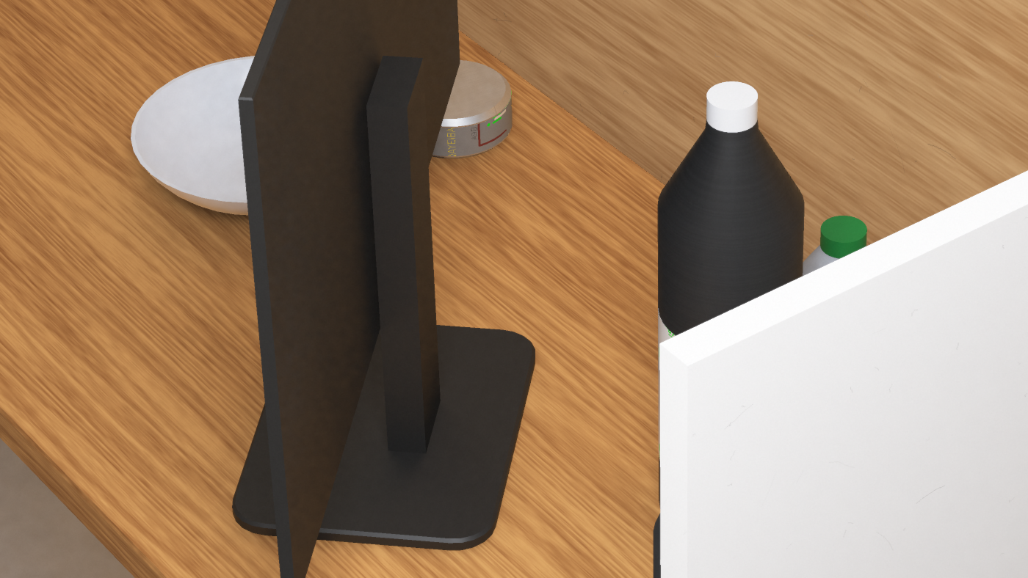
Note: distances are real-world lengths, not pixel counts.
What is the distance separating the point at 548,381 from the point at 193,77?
41.0cm

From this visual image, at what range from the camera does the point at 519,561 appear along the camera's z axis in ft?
7.40

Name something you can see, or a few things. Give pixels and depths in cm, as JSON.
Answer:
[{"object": "monitor", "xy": [358, 282], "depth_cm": 219.2}]

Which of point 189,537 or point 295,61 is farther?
point 189,537

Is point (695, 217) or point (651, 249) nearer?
point (695, 217)

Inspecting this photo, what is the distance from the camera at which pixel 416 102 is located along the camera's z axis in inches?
86.47

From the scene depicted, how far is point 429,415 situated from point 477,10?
92.5 centimetres

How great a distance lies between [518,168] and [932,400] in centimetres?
93.3

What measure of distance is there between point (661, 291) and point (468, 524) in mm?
209

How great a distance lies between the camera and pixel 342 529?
2.27 metres

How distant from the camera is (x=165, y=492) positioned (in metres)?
2.32

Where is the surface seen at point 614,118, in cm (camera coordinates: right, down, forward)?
(8.6, -14.5, 306.5)

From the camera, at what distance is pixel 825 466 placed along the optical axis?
1671 millimetres

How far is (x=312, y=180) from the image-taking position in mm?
2028

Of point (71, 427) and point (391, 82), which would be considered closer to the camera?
point (391, 82)

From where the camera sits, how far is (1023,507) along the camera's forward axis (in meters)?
1.78

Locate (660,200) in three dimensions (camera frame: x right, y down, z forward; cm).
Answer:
(8.8, -5.3, 215.7)

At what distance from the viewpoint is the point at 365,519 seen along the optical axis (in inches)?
89.62
